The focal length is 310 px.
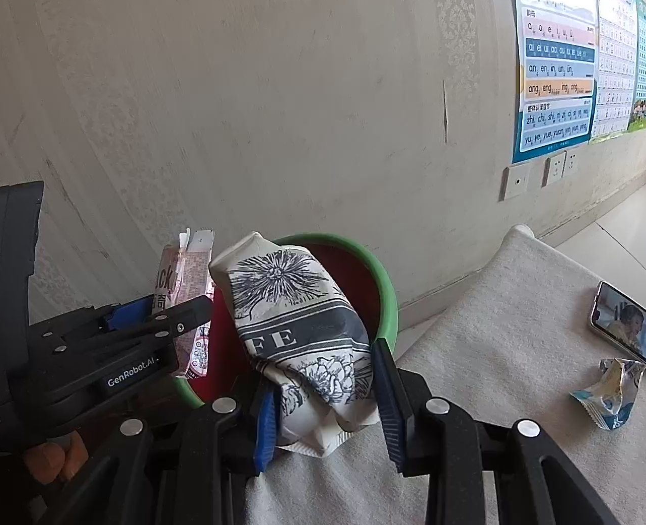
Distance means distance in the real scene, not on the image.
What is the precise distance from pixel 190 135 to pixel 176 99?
0.173 ft

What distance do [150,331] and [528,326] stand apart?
1.053 ft

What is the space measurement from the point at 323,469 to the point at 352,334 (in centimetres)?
18.7

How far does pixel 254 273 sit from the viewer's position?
10.4 cm

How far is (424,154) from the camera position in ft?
1.592

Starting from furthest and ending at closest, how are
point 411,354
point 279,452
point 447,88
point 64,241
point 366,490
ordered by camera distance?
1. point 447,88
2. point 64,241
3. point 411,354
4. point 279,452
5. point 366,490

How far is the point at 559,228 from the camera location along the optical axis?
79.5 centimetres

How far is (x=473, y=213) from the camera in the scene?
61.9 centimetres

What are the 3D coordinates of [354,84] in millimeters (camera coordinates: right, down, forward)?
(43, -245, 376)

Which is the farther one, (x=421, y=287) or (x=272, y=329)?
(x=421, y=287)

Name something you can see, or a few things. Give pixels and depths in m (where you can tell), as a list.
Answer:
- phone [640,331]
- crumpled blue-and-white wrapper [612,391]
- cloth-covered table [504,336]: 0.260 m
- crumpled paper coffee cup [297,321]: 0.098 m

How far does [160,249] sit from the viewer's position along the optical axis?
435 millimetres

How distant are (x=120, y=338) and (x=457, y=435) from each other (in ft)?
0.468

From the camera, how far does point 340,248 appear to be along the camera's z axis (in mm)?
345

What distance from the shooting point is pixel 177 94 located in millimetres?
310

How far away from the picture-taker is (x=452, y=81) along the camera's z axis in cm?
40.9

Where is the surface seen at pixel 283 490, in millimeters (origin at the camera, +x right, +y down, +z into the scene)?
(-34, 189, 205)

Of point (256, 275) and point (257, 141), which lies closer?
point (256, 275)
